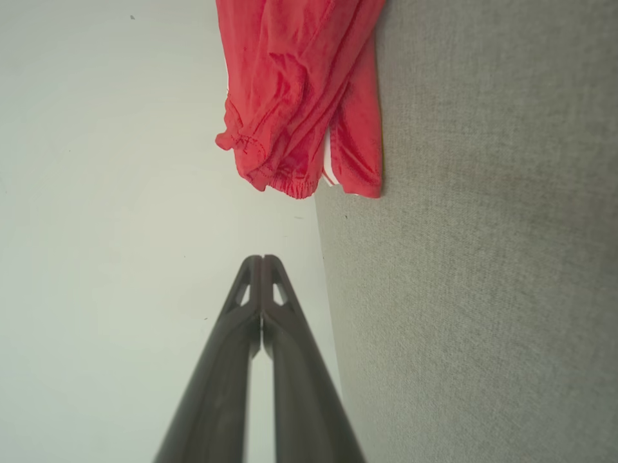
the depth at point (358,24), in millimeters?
156 millimeters.
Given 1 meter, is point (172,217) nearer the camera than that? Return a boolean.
True
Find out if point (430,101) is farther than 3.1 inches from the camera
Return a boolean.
True
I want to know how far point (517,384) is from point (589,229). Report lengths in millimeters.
66 millimeters.
